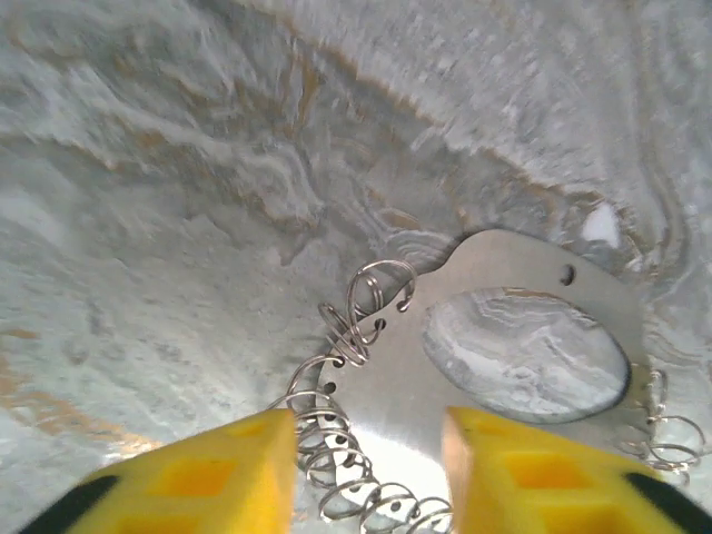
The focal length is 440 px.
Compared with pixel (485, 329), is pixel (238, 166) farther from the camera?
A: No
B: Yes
A
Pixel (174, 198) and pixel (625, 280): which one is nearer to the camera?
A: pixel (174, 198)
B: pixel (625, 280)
A
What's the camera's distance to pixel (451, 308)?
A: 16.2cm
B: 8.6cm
A
